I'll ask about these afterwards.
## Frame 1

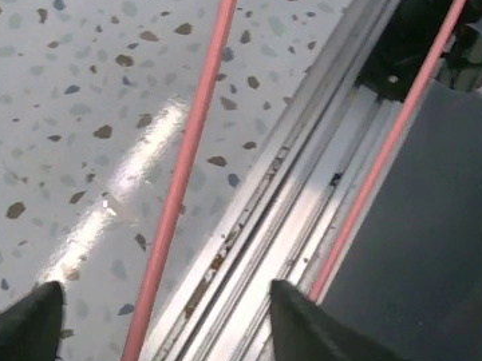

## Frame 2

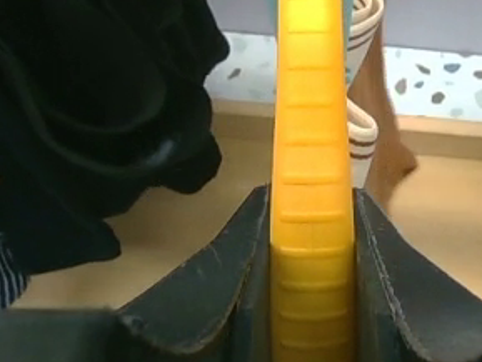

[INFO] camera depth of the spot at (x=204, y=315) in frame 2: 0.080 m
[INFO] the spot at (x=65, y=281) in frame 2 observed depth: 0.614 m
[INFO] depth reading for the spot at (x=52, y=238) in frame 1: 0.480 m
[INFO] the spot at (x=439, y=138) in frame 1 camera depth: 0.594 m
